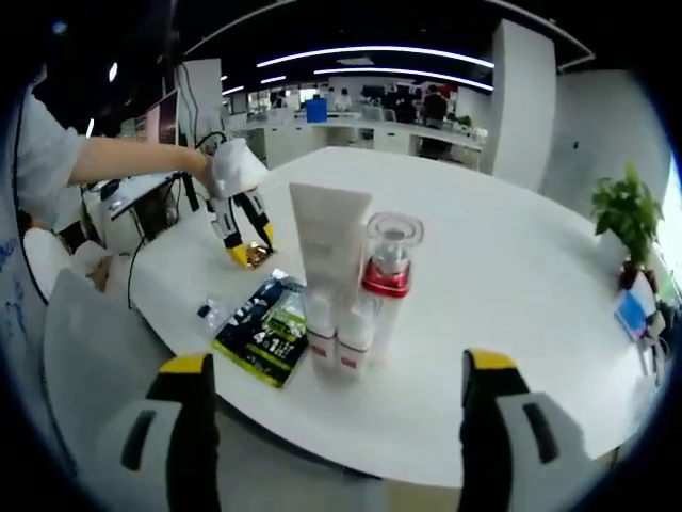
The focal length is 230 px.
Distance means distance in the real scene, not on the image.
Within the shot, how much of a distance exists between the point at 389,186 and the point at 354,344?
22.52 inches

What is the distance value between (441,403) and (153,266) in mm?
553

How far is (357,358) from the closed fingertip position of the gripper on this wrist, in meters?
0.054

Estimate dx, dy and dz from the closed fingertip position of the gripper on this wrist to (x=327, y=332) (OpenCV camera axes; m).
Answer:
(-0.018, 0.005, 0.040)

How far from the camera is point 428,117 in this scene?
295.1cm

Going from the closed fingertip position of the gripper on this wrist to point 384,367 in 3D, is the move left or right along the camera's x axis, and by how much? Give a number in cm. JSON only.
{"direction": "right", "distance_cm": 4.1}

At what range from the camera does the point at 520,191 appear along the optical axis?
728mm

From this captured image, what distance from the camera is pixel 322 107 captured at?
2.442 m

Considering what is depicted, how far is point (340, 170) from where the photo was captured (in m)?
0.771

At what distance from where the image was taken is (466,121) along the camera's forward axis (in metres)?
3.762

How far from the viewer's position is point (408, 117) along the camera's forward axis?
3.294 metres

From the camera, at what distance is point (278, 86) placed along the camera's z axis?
4409 mm

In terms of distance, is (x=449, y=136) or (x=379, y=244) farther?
(x=449, y=136)

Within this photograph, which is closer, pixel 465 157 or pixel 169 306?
pixel 169 306

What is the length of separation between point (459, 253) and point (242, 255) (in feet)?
1.272

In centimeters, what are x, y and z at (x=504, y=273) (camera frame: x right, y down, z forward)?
(31.3, 3.5, 33.1)

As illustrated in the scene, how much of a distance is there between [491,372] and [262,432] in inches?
8.48

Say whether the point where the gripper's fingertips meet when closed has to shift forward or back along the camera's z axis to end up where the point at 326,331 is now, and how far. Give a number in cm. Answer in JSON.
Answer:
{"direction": "forward", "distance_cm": 4.0}

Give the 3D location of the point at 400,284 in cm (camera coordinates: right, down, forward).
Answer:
(4.5, 2.1, 15.3)

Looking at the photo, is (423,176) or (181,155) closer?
(181,155)

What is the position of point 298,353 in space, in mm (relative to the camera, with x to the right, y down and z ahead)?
(-43, 112, 235)

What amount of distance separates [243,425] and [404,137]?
7.958ft

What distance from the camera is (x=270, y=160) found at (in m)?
2.853

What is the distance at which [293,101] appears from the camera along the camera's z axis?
15.315 ft

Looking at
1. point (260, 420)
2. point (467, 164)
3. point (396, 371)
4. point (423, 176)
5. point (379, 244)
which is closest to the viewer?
point (379, 244)

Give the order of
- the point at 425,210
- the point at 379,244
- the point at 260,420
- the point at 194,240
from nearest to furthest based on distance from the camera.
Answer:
the point at 379,244 < the point at 260,420 < the point at 194,240 < the point at 425,210

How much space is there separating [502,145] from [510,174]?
357mm
